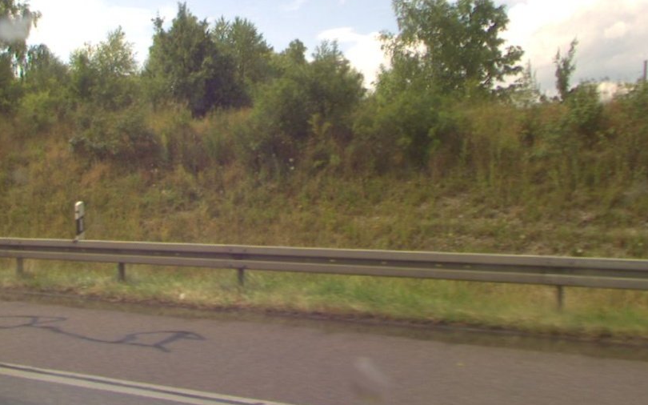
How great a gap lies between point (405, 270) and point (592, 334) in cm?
218

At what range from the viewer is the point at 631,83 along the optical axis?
1682 cm

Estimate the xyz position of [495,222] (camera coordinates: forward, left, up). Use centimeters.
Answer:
(1566, -319, -36)

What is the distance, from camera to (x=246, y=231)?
55.6 ft

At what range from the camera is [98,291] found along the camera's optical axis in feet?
35.8

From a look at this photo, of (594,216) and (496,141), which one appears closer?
(594,216)

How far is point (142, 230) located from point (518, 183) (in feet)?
26.9

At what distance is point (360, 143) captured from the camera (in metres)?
18.3

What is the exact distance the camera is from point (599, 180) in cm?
1606

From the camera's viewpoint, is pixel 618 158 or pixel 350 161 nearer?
pixel 618 158

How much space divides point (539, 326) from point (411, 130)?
9.89 metres

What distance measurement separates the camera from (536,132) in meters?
17.8

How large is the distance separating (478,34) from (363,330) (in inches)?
1145

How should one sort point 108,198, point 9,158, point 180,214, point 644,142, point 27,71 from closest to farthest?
point 644,142 < point 180,214 < point 108,198 < point 9,158 < point 27,71

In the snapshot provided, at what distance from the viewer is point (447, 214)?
16279mm

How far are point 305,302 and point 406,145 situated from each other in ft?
27.5

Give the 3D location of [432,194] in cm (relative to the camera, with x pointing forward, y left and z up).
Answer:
(1693, -218, 17)

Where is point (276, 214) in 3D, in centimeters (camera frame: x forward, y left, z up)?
(1724, 108, -25)

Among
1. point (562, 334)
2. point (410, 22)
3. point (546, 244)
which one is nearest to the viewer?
point (562, 334)

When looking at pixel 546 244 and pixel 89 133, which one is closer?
pixel 546 244

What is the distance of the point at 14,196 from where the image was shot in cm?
2002

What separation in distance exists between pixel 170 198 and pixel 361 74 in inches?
215

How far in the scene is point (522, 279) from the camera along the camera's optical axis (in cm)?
918
